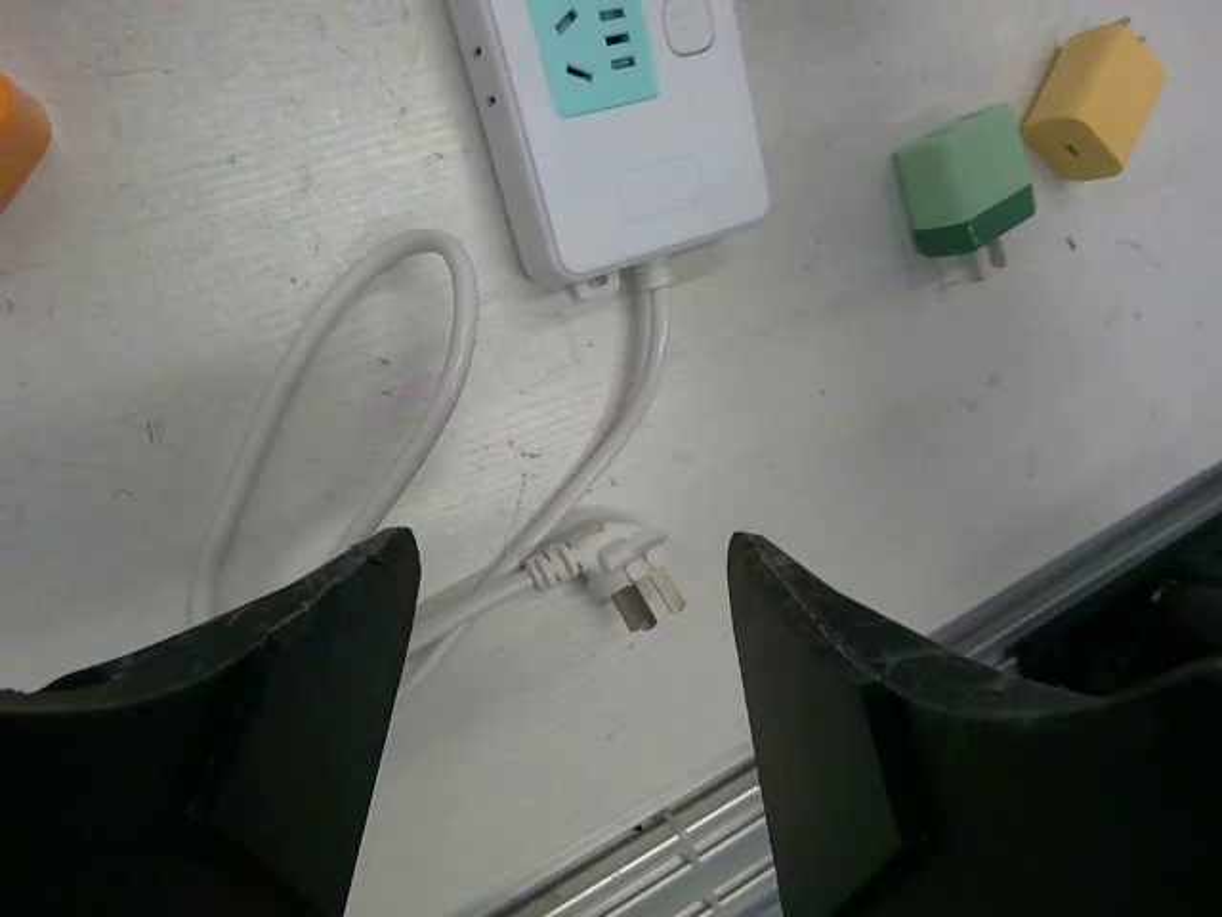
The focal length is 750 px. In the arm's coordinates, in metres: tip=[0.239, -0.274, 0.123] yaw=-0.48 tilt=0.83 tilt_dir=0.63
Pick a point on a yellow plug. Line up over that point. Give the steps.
Yellow plug: at (1093, 98)
Where the gripper would land: (440, 469)
Offset right in the image ≈ 0.254 m
Offset up in the image ≈ 0.137 m
Image right, in the arm's axes = (cos(yaw), sin(yaw)) = (cos(-0.48), sin(-0.48)) = (0.887, -0.462)
Image up, in the arm's axes = (-sin(yaw), cos(yaw)) = (0.462, 0.887)
Move = offset right × image right + offset up × image up = 0.254 × (0.887, -0.462) + 0.137 × (0.462, 0.887) = (0.289, 0.004) m
New position = tip + move = (0.239, -0.274) + (0.289, 0.004) = (0.528, -0.270) m
Distance to move = √(0.289² + 0.004²) = 0.289 m
Lined up to begin with (within 0.02 m)? 0.289 ≥ 0.02, so no
